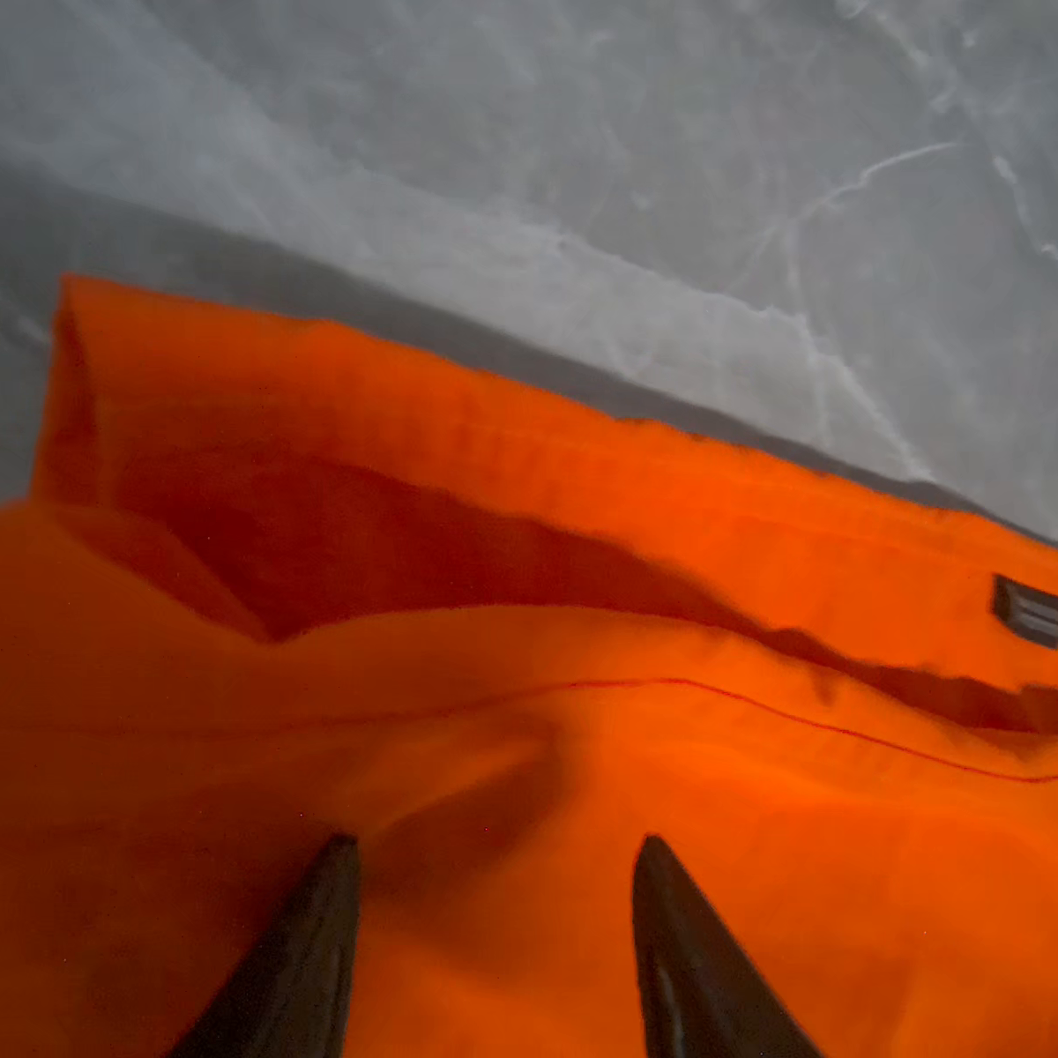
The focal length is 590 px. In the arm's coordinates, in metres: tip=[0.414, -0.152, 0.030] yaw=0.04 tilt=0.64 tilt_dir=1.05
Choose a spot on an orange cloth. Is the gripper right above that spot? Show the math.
Orange cloth: pixel (413, 607)
Where the gripper would land: (477, 854)
Gap right in the picture ≈ -0.011 m
Gap up in the picture ≈ 0.039 m
Picture right, in the arm's axes = (cos(yaw), sin(yaw)) = (cos(0.04), sin(0.04)) = (0.999, 0.040)
Picture up, in the arm's axes = (-sin(yaw), cos(yaw)) = (-0.040, 0.999)
Move = gap right × picture right + gap up × picture up = -0.011 × (0.999, 0.040) + 0.039 × (-0.040, 0.999) = (-0.013, 0.039) m
Goal = tip + move = (0.414, -0.152) + (-0.013, 0.039) = (0.401, -0.113) m
Distance to move = √((-0.013)² + 0.039²) = 0.041 m
Lined up (within 0.02 m)? 0.041 ≥ 0.02, so no
